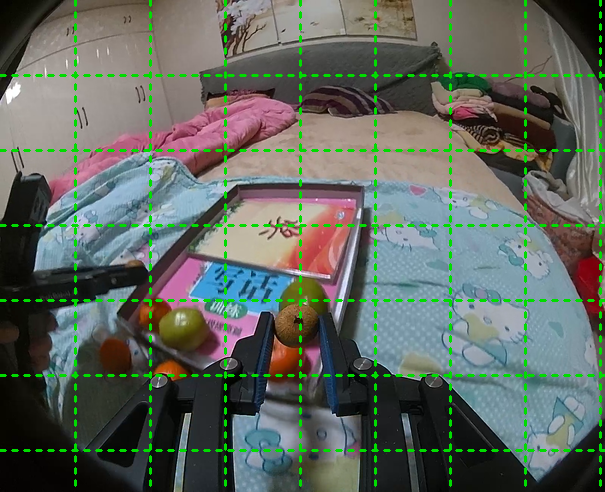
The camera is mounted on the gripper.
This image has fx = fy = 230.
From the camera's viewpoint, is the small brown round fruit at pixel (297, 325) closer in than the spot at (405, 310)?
yes
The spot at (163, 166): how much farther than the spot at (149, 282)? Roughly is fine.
approx. 9 inches
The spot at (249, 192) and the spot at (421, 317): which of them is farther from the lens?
the spot at (249, 192)
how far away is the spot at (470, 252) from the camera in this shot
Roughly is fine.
approx. 9 inches
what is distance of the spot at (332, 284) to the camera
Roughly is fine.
approx. 9 inches
